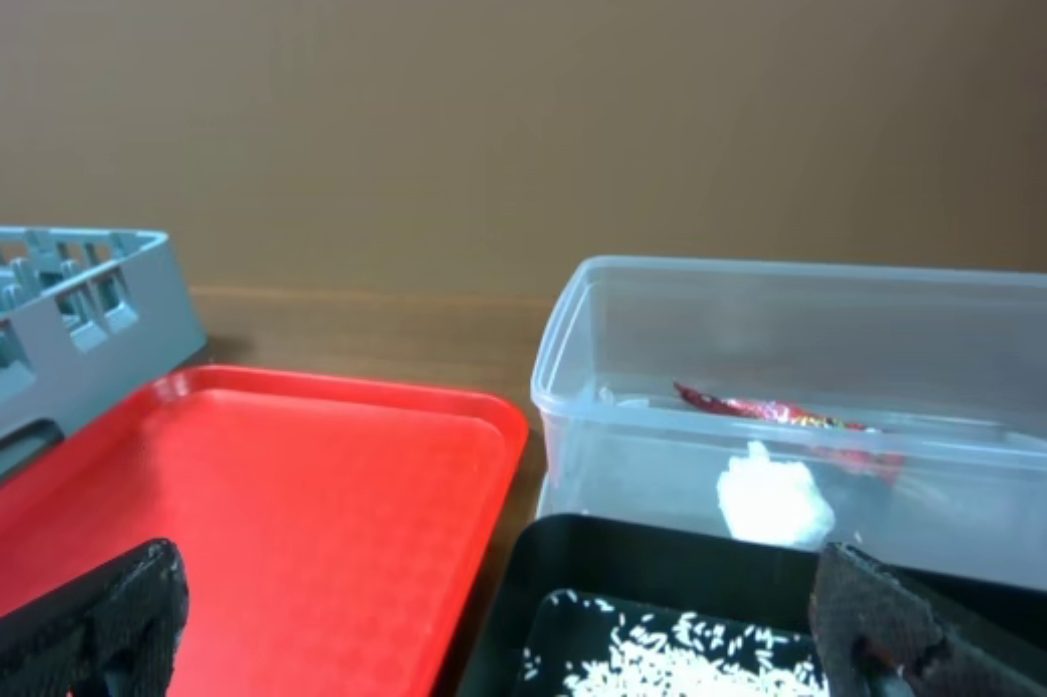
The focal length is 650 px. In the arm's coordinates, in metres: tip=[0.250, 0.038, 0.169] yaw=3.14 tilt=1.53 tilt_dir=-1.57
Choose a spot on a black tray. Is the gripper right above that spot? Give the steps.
Black tray: pixel (672, 569)
Spot straight below the gripper: below the image
Offset right in the image ≈ 0.072 m
Offset up in the image ≈ 0.149 m
Image right, in the arm's axes = (cos(yaw), sin(yaw)) = (cos(3.14), sin(3.14)) = (-1.000, 0.002)
Image up, in the arm's axes = (-sin(yaw), cos(yaw)) = (-0.002, -1.000)
Move = offset right × image right + offset up × image up = 0.072 × (-1.000, 0.002) + 0.149 × (-0.002, -1.000) = (-0.072, -0.149) m
Goal = tip + move = (0.250, 0.038) + (-0.072, -0.149) = (0.178, -0.111) m
Length of the move = √((-0.072)² + (-0.149)²) = 0.165 m
Lined up (within 0.02 m)? 0.165 ≥ 0.02, so no
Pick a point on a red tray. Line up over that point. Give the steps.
Red tray: pixel (318, 483)
Spot straight below the gripper: below the image
Offset right in the image ≈ -0.118 m
Offset up in the image ≈ 0.245 m
Image right, in the arm's axes = (cos(yaw), sin(yaw)) = (cos(3.14), sin(3.14)) = (-1.000, 0.002)
Image up, in the arm's axes = (-sin(yaw), cos(yaw)) = (-0.002, -1.000)
Move = offset right × image right + offset up × image up = -0.118 × (-1.000, 0.002) + 0.245 × (-0.002, -1.000) = (0.118, -0.245) m
Goal = tip + move = (0.250, 0.038) + (0.118, -0.245) = (0.368, -0.207) m
Length of the move = √(0.118² + (-0.245)²) = 0.272 m
Lined up before moving (within 0.02 m)? 0.272 ≥ 0.02, so no
